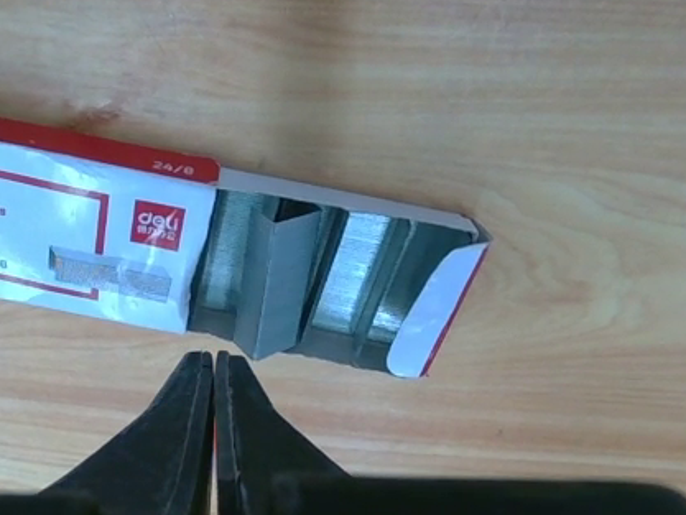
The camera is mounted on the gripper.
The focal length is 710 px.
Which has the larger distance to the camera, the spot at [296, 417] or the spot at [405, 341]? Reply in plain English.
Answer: From the camera's viewpoint, the farther of the spot at [296, 417] and the spot at [405, 341] is the spot at [296, 417].
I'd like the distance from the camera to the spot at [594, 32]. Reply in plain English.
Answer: Relative to the camera, the spot at [594, 32] sits at a depth of 0.134 m.
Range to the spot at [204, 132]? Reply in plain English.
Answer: From the viewpoint of this photo, the spot at [204, 132] is 0.140 m away.
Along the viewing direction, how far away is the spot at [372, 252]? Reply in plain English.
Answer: The spot at [372, 252] appears at a camera distance of 0.150 m.
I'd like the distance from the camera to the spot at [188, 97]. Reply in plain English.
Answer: The spot at [188, 97] lies at roughly 0.136 m from the camera.
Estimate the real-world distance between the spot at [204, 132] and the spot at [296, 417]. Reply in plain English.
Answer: The distance from the spot at [204, 132] to the spot at [296, 417] is 0.082 m.
